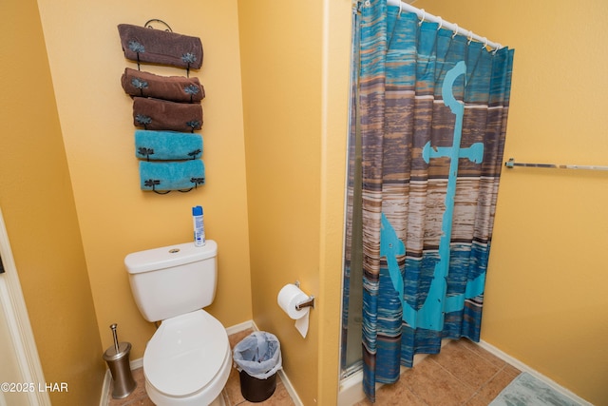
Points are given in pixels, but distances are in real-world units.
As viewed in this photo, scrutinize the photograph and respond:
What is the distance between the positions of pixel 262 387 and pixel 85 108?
166 centimetres

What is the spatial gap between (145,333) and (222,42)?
182cm

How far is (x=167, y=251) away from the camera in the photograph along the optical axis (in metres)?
1.36

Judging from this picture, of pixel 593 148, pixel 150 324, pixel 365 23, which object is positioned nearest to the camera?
pixel 365 23

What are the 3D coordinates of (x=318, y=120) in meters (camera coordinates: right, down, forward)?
(0.05, -0.30, 0.92)

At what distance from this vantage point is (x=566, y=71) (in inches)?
47.2

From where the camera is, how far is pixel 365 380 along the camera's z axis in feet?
4.15

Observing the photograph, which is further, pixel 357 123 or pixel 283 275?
pixel 283 275

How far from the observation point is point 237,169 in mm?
1637

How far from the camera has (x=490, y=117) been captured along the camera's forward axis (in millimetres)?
1402

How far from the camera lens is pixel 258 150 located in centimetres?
144

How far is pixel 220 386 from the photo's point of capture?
3.42 feet

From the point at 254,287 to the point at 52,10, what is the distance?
178 centimetres

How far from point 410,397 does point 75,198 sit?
2.02 m

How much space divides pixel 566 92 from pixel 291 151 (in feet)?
4.48

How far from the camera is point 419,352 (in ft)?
4.84

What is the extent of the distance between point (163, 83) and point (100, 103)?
32 centimetres

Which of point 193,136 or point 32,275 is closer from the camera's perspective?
point 32,275

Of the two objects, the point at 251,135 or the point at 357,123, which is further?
the point at 251,135

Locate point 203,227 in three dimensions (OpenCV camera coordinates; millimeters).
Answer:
(-593, 146, 1478)

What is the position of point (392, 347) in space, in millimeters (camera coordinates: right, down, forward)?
(439, 713, 1233)

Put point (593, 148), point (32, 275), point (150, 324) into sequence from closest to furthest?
1. point (32, 275)
2. point (593, 148)
3. point (150, 324)

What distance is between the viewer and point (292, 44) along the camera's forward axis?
102 cm
